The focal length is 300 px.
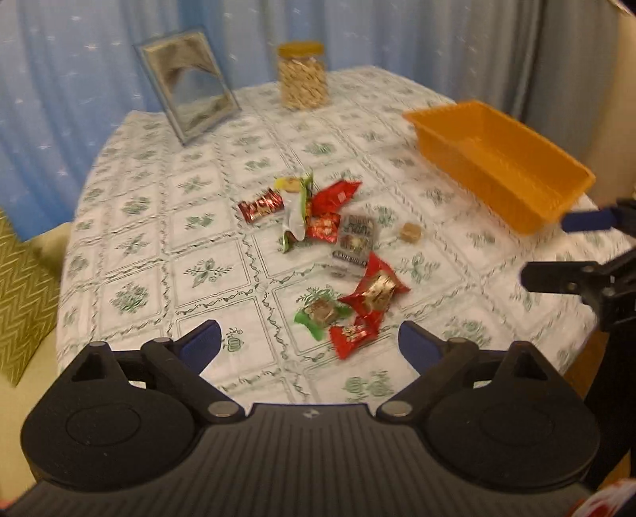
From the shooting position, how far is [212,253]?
319mm

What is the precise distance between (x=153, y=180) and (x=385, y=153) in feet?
1.217

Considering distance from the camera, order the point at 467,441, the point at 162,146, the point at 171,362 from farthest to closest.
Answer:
1. the point at 162,146
2. the point at 171,362
3. the point at 467,441

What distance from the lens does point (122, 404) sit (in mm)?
53

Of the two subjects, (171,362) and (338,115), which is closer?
(171,362)

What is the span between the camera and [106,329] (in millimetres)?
256

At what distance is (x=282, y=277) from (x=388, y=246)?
0.383ft

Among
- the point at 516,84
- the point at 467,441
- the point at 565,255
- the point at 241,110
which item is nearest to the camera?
the point at 467,441

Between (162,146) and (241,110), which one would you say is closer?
(162,146)

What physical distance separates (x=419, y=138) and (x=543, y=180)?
229 mm

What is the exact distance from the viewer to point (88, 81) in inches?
20.90

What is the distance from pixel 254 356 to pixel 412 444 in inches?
8.20

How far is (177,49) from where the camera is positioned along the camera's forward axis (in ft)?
1.337

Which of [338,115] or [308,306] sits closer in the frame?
[308,306]

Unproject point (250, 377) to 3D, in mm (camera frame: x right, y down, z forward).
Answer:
(-49, 104, 226)

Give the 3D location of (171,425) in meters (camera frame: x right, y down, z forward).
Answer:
(-0.030, 0.037, 0.051)

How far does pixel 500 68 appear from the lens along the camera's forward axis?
0.942 m

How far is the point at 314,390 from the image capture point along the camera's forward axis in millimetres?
217

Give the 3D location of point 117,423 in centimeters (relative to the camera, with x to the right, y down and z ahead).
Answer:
(-4.2, 3.8, 4.7)

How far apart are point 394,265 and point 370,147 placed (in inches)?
9.17

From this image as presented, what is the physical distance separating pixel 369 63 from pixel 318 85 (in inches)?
16.79

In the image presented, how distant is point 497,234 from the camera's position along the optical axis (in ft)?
1.008

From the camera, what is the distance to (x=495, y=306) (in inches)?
9.79
